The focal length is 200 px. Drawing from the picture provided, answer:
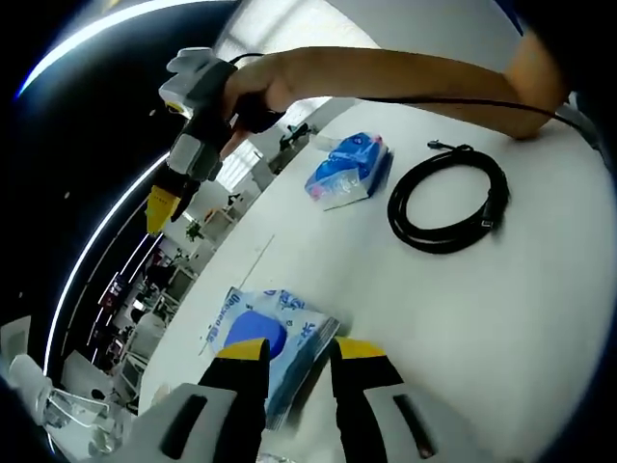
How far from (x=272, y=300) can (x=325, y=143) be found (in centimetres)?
26.4

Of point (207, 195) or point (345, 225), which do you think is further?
point (207, 195)

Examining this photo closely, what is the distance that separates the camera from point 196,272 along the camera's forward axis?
2.53 m

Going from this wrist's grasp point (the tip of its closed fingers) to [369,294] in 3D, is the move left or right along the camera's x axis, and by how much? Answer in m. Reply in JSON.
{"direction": "right", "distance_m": 0.059}

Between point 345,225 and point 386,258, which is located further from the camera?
point 345,225

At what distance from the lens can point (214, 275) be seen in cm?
62.5

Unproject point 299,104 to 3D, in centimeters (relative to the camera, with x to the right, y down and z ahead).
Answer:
(-5.4, -165.2, 200.8)

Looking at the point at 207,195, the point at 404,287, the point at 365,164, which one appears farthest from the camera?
the point at 207,195

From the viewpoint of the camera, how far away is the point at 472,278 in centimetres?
10.2

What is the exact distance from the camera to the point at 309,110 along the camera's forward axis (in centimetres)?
201.9

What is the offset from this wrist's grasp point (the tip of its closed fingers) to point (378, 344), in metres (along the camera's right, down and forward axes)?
(0.056, 0.022, 0.003)

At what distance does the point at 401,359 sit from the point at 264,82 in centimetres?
23.6

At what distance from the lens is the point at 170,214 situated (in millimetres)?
151

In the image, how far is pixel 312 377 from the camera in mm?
143

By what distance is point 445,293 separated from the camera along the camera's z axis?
0.371ft

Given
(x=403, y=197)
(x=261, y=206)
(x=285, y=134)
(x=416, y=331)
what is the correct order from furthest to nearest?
(x=285, y=134)
(x=261, y=206)
(x=403, y=197)
(x=416, y=331)

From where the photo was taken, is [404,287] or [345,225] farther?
[345,225]

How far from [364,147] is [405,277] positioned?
0.23 meters

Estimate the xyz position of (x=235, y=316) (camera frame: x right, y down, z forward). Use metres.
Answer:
(-0.097, 0.103, 0.268)

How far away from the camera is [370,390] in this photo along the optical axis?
0.06 m

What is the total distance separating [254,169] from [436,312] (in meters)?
2.95

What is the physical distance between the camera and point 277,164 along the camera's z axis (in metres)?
2.42

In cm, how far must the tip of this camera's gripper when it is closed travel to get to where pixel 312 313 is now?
4.7

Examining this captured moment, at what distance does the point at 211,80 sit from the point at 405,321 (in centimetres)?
25.8

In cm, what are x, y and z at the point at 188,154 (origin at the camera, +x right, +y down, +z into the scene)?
(-9.1, -7.1, 13.1)

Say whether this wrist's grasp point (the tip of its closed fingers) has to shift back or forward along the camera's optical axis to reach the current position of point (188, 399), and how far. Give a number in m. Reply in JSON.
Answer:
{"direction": "back", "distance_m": 0.077}

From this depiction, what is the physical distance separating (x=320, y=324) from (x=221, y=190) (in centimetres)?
455.7
